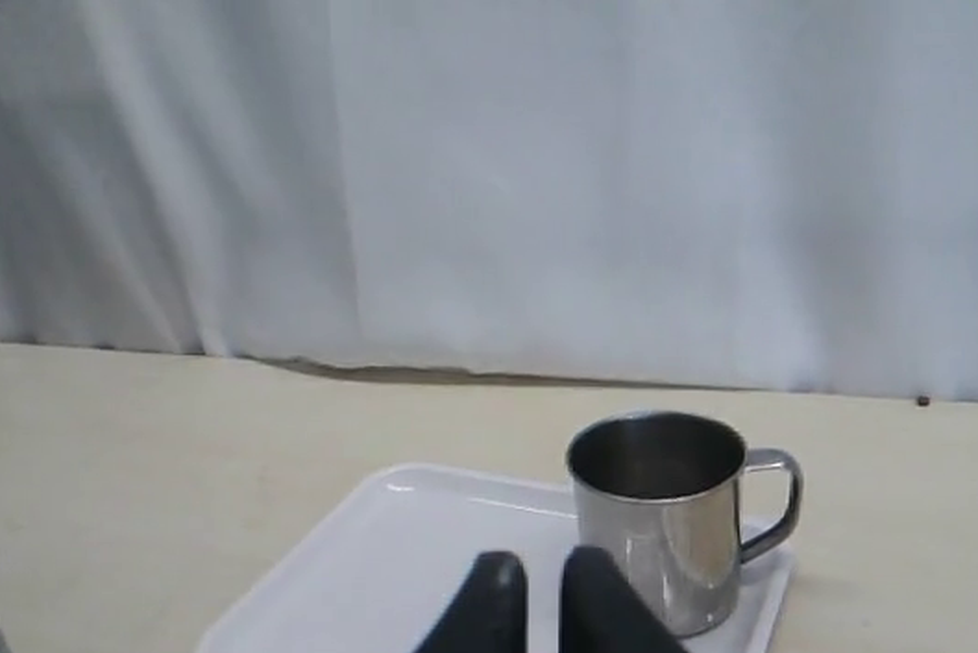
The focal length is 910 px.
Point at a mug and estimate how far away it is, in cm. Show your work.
Location: (655, 476)
Edges: (605, 420), (747, 560)
Apparent size = √((747 - 605)² + (560 - 420)²) = 199 px
True size ≈ 9.7 cm
Depth = focal length × true size / apparent size = 910 × 9.7 / 199 = 44.4 cm
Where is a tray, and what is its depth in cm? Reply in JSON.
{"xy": [322, 629], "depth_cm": 46.4}
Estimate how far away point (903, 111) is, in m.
0.525
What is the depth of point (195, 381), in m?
0.754
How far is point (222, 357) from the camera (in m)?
0.790
